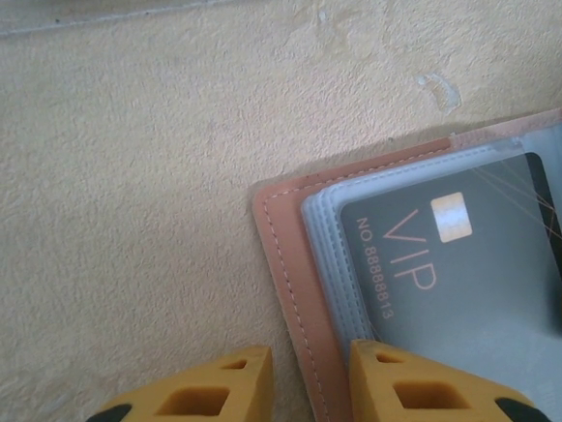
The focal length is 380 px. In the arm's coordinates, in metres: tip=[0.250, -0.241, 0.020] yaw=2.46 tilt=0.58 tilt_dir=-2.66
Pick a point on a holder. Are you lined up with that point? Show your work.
Holder: at (291, 282)
Going straight down, the gripper lands at: (305, 354)
Offset right in the picture ≈ -0.004 m
Offset up in the picture ≈ 0.019 m
Picture right, in the arm's axes = (cos(yaw), sin(yaw)) = (cos(2.46), sin(2.46)) = (-0.777, 0.630)
Picture up, in the arm's axes = (-sin(yaw), cos(yaw)) = (-0.630, -0.777)
Move = offset right × picture right + offset up × picture up = -0.004 × (-0.777, 0.630) + 0.019 × (-0.630, -0.777) = (-0.009, -0.017) m
Target = tip + move = (0.250, -0.241) + (-0.009, -0.017) = (0.241, -0.258) m
Distance to move = √((-0.009)² + (-0.017)²) = 0.019 m
Lined up (within 0.02 m)? 0.019 < 0.02, so yes
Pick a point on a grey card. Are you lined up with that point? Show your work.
Grey card: at (455, 271)
Going straight down, the gripper lands at: (305, 354)
Offset right in the picture ≈ 0.038 m
Offset up in the picture ≈ 0.022 m
Picture right, in the arm's axes = (cos(yaw), sin(yaw)) = (cos(2.46), sin(2.46)) = (-0.777, 0.630)
Picture up, in the arm's axes = (-sin(yaw), cos(yaw)) = (-0.630, -0.777)
Move = offset right × picture right + offset up × picture up = 0.038 × (-0.777, 0.630) + 0.022 × (-0.630, -0.777) = (-0.043, 0.007) m
Target = tip + move = (0.250, -0.241) + (-0.043, 0.007) = (0.207, -0.234) m
Distance to move = √((-0.043)² + 0.007²) = 0.044 m
Lined up (within 0.02 m)? 0.044 ≥ 0.02, so no
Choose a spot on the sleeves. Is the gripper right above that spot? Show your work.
Sleeves: at (324, 211)
Going straight down, the gripper lands at: (305, 354)
Offset right in the picture ≈ 0.004 m
Offset up in the picture ≈ 0.037 m
Picture right, in the arm's axes = (cos(yaw), sin(yaw)) = (cos(2.46), sin(2.46)) = (-0.777, 0.630)
Picture up, in the arm's axes = (-sin(yaw), cos(yaw)) = (-0.630, -0.777)
Move = offset right × picture right + offset up × picture up = 0.004 × (-0.777, 0.630) + 0.037 × (-0.630, -0.777) = (-0.026, -0.026) m
Target = tip + move = (0.250, -0.241) + (-0.026, -0.026) = (0.224, -0.267) m
Distance to move = √((-0.026)² + (-0.026)²) = 0.037 m
Lined up (within 0.02 m)? 0.037 ≥ 0.02, so no
